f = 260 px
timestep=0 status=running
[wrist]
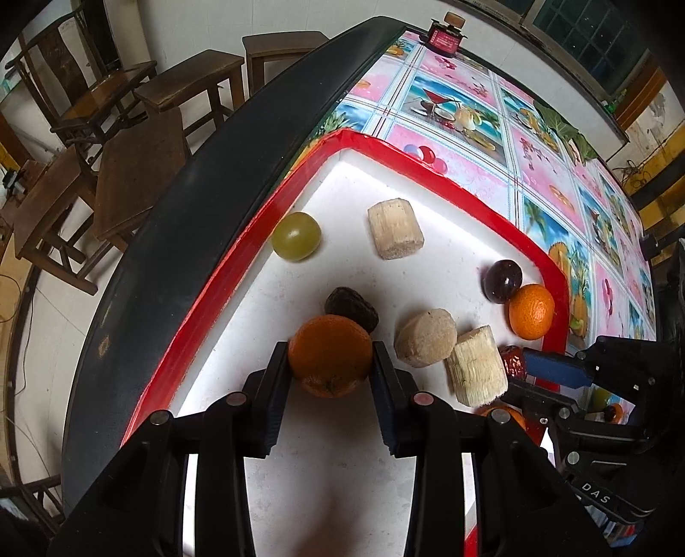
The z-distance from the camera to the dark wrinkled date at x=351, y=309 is 12.2 cm.
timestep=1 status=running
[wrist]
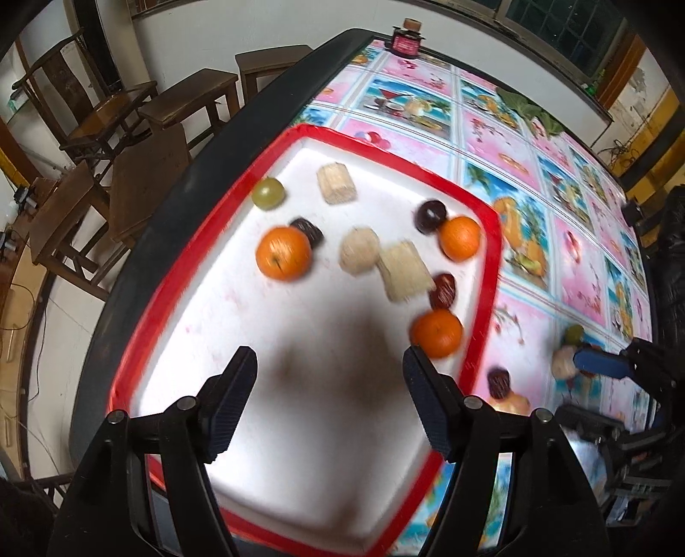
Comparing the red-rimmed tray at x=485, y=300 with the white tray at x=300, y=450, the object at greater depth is the red-rimmed tray.
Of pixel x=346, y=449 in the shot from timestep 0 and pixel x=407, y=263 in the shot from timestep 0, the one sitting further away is pixel x=407, y=263 in the shot from timestep 0.
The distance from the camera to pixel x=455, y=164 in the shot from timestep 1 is 25.3 cm.
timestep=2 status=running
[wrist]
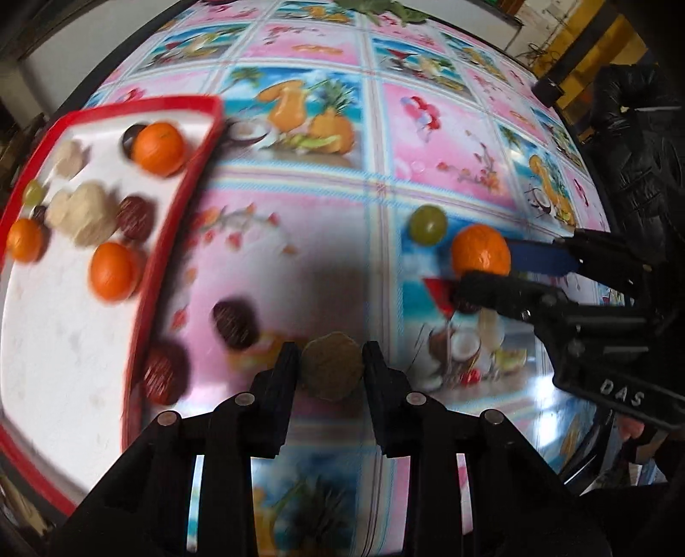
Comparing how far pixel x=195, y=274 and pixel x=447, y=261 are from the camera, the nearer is pixel x=195, y=274.
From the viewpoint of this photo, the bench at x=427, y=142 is 18.7 cm away.
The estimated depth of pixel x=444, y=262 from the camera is 16.0 cm.
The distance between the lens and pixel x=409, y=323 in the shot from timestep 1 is 18.1 cm.
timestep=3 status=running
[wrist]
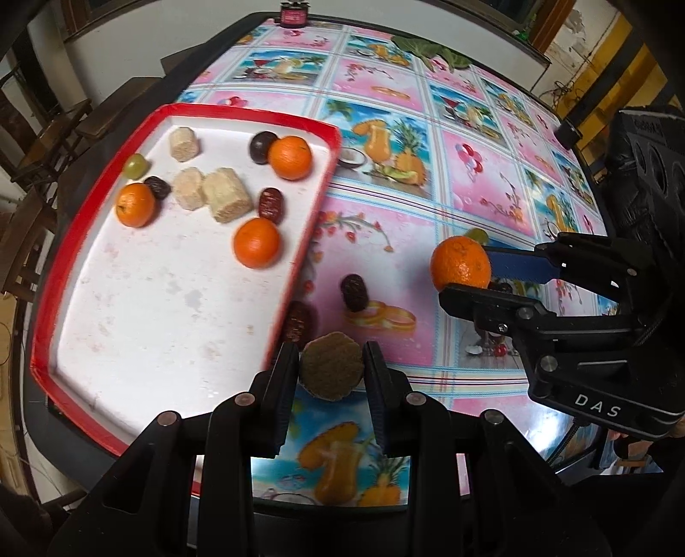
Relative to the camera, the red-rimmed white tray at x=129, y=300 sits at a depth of 16.1 cm.
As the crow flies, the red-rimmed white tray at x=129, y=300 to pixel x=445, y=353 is 25.0 cm.
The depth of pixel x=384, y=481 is 14.8 cm.
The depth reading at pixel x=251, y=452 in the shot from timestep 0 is 6.5 cm.
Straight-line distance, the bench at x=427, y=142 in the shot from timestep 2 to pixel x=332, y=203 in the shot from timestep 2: 11.0 cm.
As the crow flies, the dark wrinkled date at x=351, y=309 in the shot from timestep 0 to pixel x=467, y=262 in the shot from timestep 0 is 9.4 cm.
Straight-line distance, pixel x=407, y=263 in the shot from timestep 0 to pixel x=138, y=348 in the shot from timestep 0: 16.6 cm.
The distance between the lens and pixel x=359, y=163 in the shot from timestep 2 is 16.9 cm.
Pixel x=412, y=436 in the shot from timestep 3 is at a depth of 6.7 cm.
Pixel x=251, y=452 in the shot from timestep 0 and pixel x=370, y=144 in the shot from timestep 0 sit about 16.9 cm from each other.
